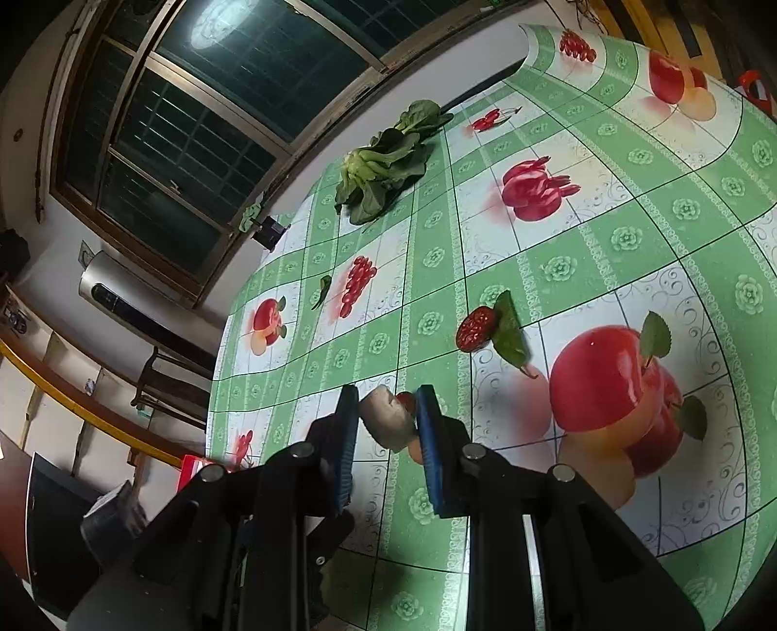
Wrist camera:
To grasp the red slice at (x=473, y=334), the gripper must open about two centimetres.
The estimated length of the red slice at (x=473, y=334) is three centimetres.
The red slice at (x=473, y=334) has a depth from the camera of seventeen centimetres.
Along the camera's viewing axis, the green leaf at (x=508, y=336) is sixteen centimetres out.
